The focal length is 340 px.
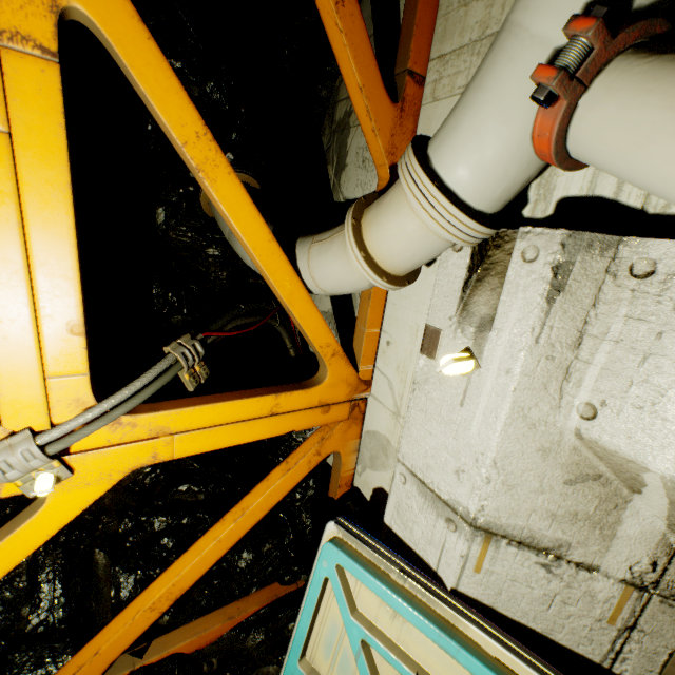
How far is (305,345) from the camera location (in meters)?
4.36

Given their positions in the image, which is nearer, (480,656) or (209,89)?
(480,656)

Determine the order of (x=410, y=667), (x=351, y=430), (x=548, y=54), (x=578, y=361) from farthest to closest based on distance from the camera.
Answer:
1. (x=351, y=430)
2. (x=410, y=667)
3. (x=578, y=361)
4. (x=548, y=54)

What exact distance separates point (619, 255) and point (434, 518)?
1715 millimetres

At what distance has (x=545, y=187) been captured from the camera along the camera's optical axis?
185 cm

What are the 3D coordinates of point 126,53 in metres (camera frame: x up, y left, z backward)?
(1.35, 1.01, -1.61)

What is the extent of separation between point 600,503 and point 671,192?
1.38 metres

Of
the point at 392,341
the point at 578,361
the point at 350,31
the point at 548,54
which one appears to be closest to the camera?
the point at 548,54

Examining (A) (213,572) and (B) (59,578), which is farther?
(A) (213,572)

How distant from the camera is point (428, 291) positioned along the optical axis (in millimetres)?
2584

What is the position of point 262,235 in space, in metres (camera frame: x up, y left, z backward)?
(0.67, 0.50, -2.22)

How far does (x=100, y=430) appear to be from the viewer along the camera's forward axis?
2.08m

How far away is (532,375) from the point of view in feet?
5.20

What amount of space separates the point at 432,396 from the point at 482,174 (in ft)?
3.98

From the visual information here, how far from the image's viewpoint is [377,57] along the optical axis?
293 centimetres

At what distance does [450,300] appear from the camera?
1901 mm

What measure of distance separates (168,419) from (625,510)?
2608 millimetres

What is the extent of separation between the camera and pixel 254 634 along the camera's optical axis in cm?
325

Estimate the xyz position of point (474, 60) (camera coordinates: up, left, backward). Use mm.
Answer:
(1777, -877, -2166)

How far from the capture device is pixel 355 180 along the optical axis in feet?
10.7

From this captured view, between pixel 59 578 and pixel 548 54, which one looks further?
pixel 59 578

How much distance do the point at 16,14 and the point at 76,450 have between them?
2143 mm

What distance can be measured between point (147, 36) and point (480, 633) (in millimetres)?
3413
